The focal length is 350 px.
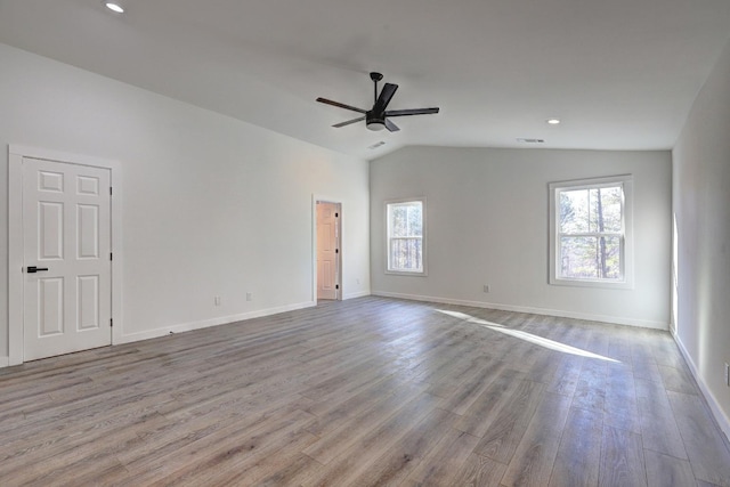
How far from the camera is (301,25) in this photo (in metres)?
2.80

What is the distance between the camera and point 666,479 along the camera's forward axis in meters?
1.81

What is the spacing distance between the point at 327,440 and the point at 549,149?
18.3 feet

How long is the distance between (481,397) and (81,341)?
14.0ft

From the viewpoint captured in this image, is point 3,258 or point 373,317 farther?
point 373,317

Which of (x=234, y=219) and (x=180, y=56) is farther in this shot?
(x=234, y=219)

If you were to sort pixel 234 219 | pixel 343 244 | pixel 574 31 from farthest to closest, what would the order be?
pixel 343 244 → pixel 234 219 → pixel 574 31

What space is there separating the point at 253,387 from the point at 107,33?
11.5 feet

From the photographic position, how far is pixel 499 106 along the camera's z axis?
397 centimetres

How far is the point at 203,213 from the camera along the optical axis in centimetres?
504

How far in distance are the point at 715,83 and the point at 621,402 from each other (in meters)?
2.39

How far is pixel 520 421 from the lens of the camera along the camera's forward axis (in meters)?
2.39

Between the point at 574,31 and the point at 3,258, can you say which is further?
the point at 3,258

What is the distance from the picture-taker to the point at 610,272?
5375mm

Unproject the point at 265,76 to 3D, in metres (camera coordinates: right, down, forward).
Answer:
(-1.14, -1.91, 4.05)

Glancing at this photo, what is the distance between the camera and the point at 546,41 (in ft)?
8.09

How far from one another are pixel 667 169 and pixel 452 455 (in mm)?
5172

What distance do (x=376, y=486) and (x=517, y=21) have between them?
2843 mm

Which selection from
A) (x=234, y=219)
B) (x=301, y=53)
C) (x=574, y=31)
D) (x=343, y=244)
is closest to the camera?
(x=574, y=31)

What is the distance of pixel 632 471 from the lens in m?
1.87

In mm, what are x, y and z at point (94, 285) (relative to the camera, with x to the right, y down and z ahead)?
(-3102, 483, 4055)

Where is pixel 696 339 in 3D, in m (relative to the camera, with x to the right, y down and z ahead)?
(2.98, 0.86, 3.18)

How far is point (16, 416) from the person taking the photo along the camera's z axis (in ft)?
8.04
